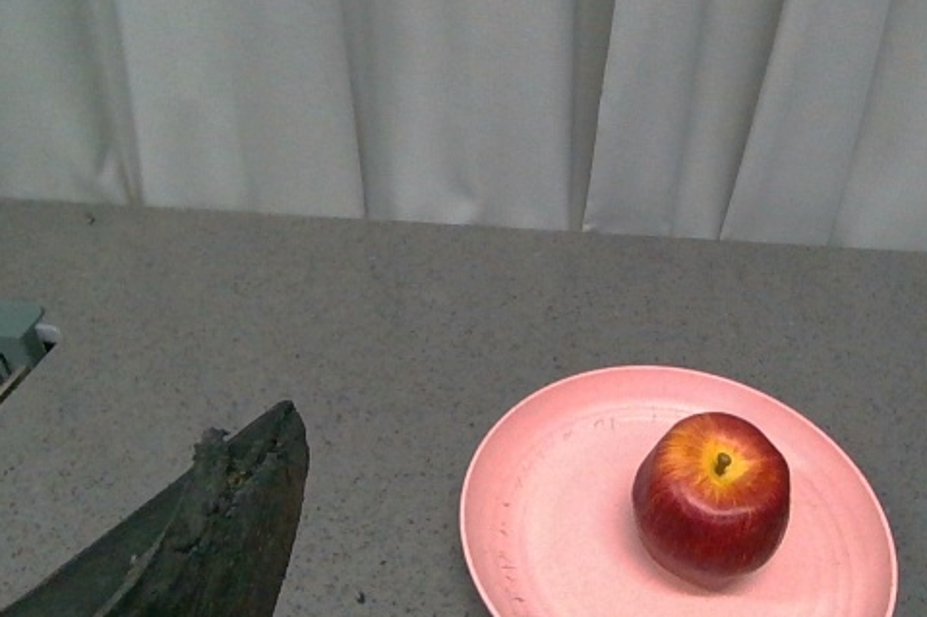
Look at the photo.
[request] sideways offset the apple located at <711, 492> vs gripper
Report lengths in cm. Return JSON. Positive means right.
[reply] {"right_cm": 6.7}
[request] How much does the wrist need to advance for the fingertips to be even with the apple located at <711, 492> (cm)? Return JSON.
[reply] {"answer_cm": 18.8}
